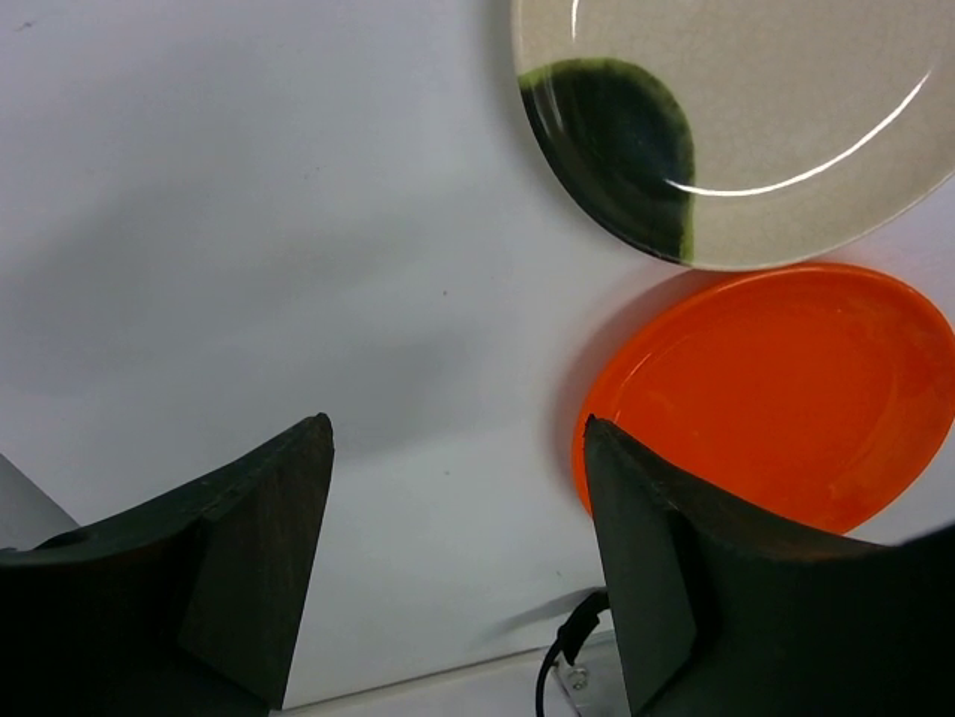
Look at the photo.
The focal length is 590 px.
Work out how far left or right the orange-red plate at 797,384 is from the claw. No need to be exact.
Estimate: 13 cm to the right.
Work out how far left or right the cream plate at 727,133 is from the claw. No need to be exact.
Estimate: 8 cm to the right.
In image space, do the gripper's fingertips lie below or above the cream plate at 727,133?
In the photo, the gripper's fingertips are below the cream plate at 727,133.
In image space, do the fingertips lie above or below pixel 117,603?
The fingertips appear above pixel 117,603 in the photo.
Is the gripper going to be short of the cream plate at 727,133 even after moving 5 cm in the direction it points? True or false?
True
